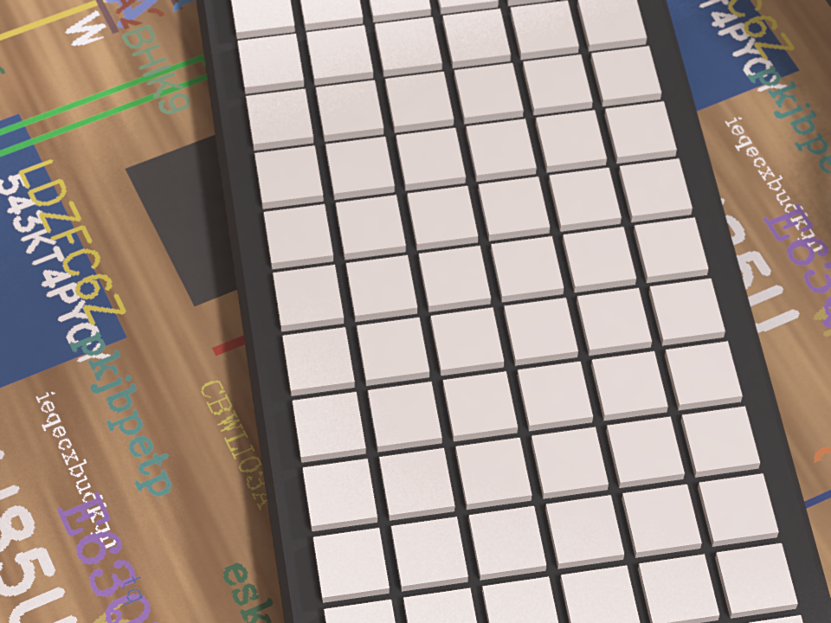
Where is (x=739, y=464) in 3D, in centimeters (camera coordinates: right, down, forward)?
(7.9, 3.7, 56.9)

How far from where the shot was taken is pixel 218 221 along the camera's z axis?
625 millimetres

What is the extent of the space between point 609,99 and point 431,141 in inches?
1.98

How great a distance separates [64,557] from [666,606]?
14.8 centimetres

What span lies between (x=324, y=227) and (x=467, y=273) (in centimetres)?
4.0

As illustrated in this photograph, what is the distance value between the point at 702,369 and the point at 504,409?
0.051m

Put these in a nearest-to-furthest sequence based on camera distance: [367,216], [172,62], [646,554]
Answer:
[646,554]
[367,216]
[172,62]

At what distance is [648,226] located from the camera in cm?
60.5

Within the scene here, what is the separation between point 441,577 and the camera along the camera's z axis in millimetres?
553

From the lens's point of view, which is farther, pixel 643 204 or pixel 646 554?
pixel 643 204

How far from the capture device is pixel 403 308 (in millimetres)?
592

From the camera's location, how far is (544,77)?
2.067 ft

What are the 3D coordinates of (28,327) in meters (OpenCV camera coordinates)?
(-0.101, 0.004, 0.608)

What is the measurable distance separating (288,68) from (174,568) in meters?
0.144

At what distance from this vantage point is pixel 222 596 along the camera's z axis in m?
0.568

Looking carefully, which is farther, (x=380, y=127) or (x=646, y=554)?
(x=380, y=127)

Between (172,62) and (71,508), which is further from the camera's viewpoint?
(172,62)

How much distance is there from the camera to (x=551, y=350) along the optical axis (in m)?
0.585

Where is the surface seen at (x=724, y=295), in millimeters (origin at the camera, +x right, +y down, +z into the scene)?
(79, -4, 598)

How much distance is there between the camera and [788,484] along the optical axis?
1.869 feet

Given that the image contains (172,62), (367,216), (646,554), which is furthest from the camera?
(172,62)

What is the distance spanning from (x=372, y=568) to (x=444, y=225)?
3.92 inches

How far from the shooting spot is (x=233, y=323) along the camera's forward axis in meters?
0.609
